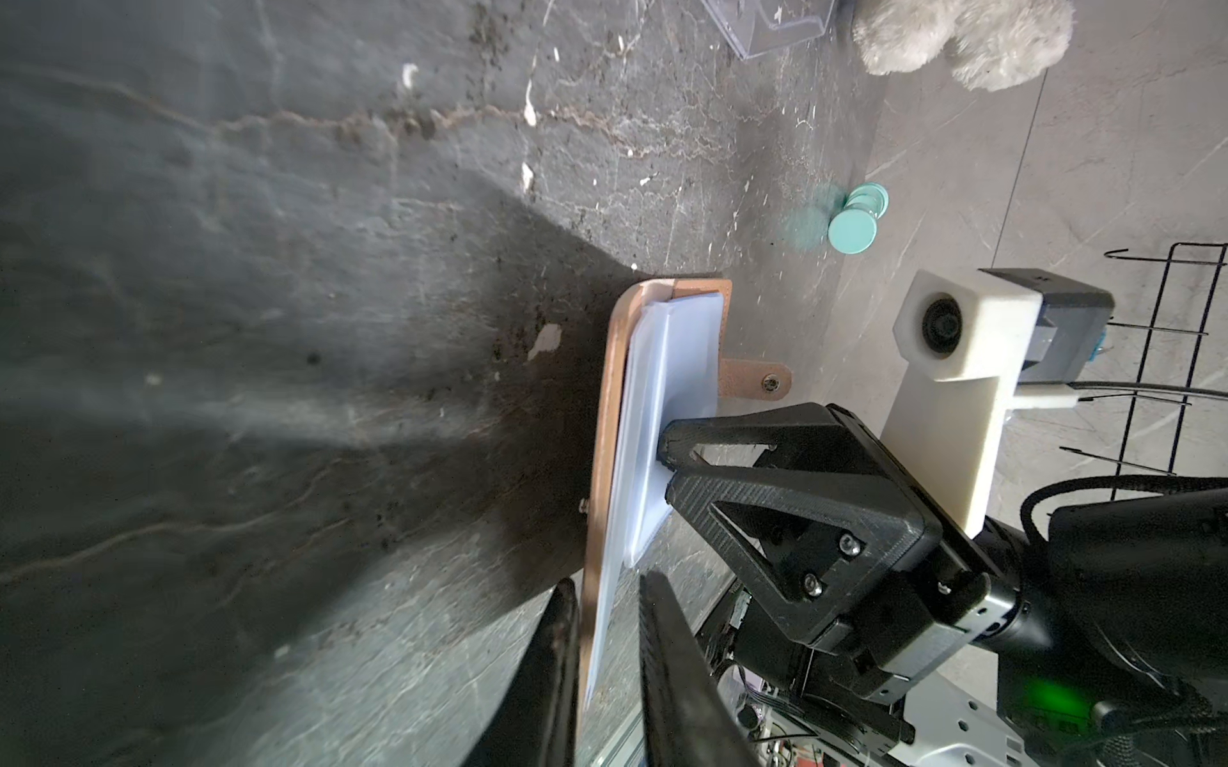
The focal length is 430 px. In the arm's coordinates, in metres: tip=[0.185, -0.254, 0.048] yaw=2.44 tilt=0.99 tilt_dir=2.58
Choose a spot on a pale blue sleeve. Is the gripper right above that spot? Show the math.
Pale blue sleeve: at (672, 371)
Spot straight below the gripper: (488, 541)
Offset right in the image ≈ 0.076 m
Offset up in the image ≈ 0.023 m
Image right, in the arm's axes = (cos(yaw), sin(yaw)) = (cos(2.44), sin(2.44)) = (-0.764, 0.645)
Image up, in the arm's axes = (-sin(yaw), cos(yaw)) = (-0.645, -0.764)
Move = offset right × image right + offset up × image up = 0.076 × (-0.764, 0.645) + 0.023 × (-0.645, -0.764) = (-0.073, 0.031) m
New position = tip + move = (0.185, -0.254) + (-0.073, 0.031) = (0.112, -0.223) m
Distance to move = √((-0.073)² + 0.031²) = 0.079 m
Lined up (within 0.02 m)? 0.079 ≥ 0.02, so no
